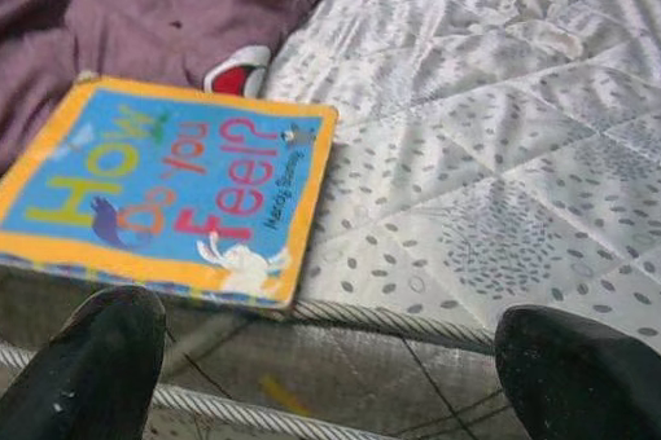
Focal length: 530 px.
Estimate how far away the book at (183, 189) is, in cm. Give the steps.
True span: about 18.9 cm
Opposite edges: (16, 161), (313, 211)
Span in pixels = sqrt((313 - 16)^2 + (211 - 161)^2) = 301 px
Distance = focal length * true span / span in pixels = 530 * 18.9 / 301 = 33.3 cm
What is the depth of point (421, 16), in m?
0.540
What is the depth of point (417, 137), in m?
0.384
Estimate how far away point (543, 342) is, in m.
0.084
